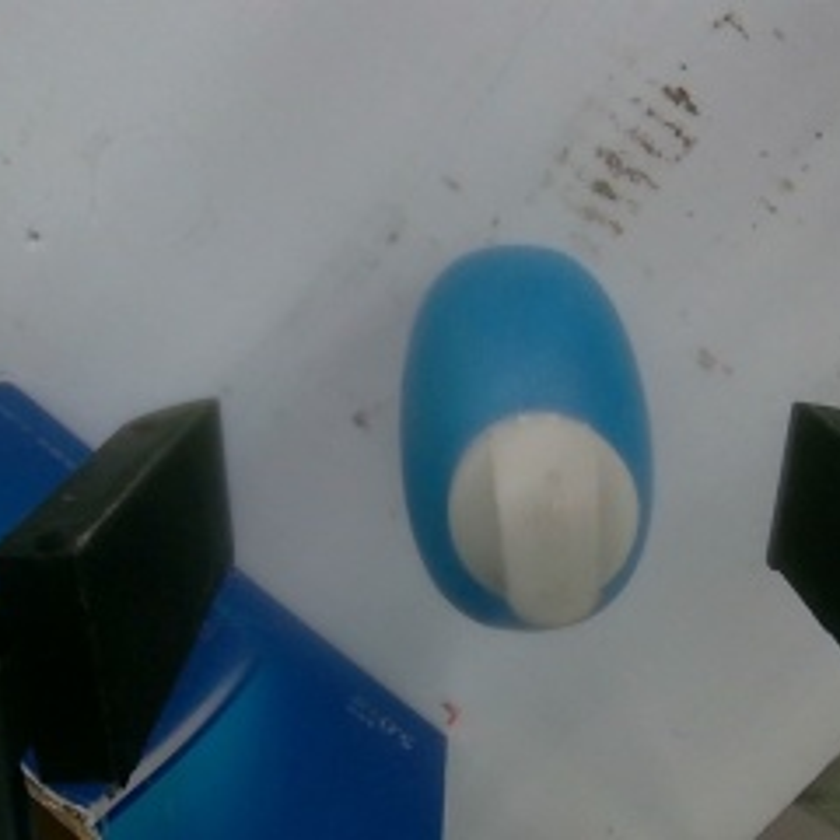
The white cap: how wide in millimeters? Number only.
32
